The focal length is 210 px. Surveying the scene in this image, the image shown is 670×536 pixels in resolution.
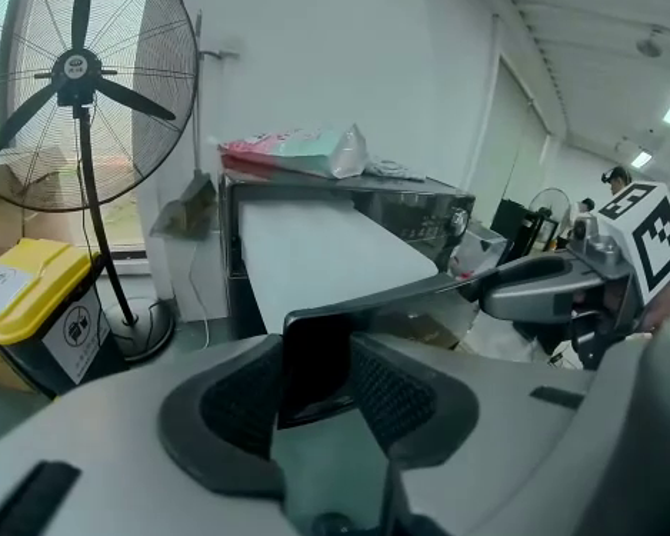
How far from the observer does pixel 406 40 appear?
0.786m

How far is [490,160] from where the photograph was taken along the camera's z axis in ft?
6.904

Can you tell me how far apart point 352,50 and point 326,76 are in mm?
201

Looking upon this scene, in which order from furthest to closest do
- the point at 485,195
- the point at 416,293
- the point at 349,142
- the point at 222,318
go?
the point at 485,195 > the point at 222,318 > the point at 349,142 > the point at 416,293

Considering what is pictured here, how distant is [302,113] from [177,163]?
1.904 feet

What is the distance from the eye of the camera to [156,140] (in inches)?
18.57

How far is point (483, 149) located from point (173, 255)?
2822 mm

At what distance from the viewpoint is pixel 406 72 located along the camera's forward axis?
2.978 ft

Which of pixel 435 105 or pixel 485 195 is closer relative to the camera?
pixel 435 105

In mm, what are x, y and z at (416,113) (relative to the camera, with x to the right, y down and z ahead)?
(533, -930, 1104)

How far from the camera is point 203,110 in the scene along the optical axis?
0.601 m

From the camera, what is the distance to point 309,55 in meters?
0.653

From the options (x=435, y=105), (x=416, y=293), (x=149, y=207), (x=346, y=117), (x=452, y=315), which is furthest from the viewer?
(x=435, y=105)

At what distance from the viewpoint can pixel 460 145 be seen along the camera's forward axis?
4.899ft

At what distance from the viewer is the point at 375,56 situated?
77.7 cm

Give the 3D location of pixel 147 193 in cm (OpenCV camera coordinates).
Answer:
(-74.6, -27.5, 64.2)

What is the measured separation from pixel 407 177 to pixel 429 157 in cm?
116.5

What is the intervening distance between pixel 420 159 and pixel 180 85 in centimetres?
142.5

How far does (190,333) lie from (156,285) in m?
0.306

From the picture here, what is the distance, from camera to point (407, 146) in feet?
3.979

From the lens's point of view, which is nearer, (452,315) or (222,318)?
(452,315)

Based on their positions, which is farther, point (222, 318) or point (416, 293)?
point (222, 318)

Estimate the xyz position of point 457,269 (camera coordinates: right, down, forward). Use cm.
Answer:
(89.7, 3.0, 150.7)
